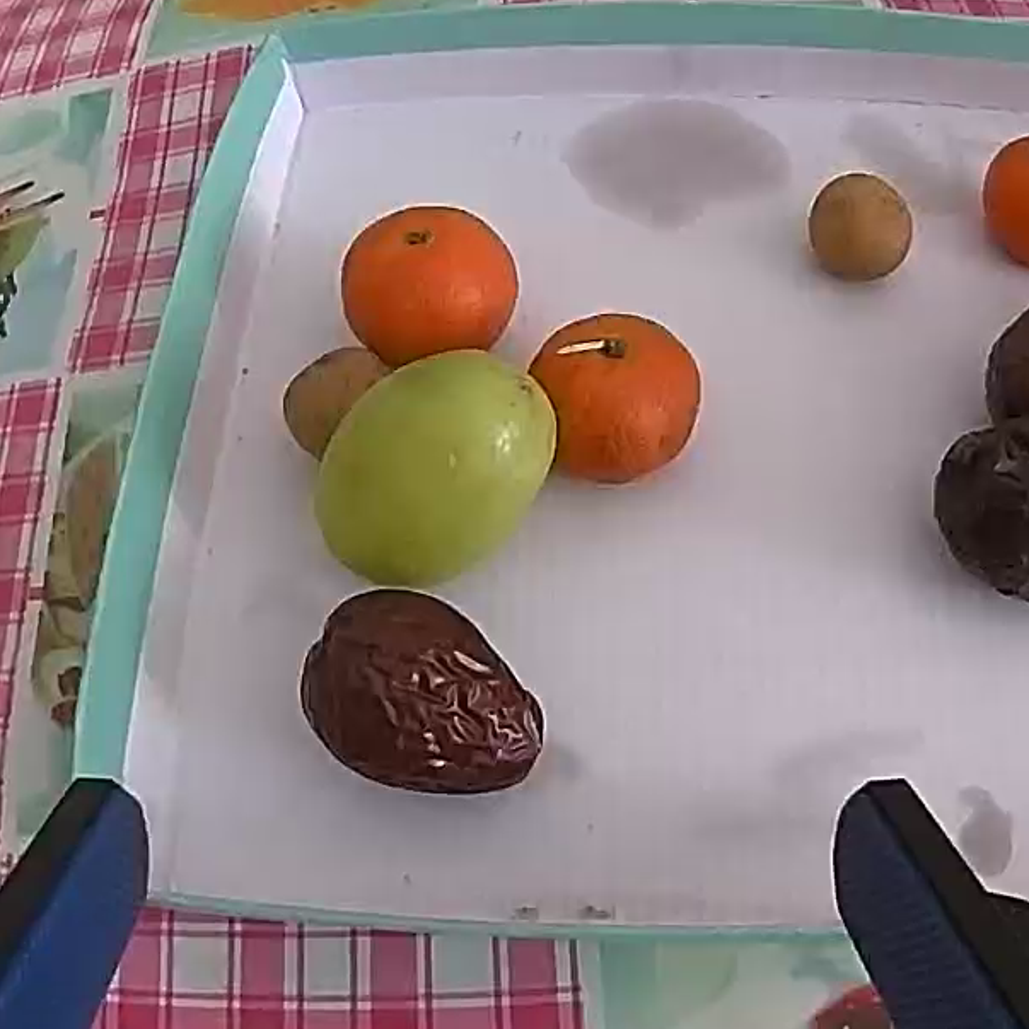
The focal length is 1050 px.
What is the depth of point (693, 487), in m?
0.223
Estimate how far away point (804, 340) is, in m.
0.238
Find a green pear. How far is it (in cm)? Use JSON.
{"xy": [436, 463], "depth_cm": 19.1}
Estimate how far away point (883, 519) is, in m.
0.214
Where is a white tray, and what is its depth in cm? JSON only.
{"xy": [748, 633], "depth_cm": 20.6}
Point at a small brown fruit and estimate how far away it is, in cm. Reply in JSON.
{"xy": [862, 232], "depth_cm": 22.9}
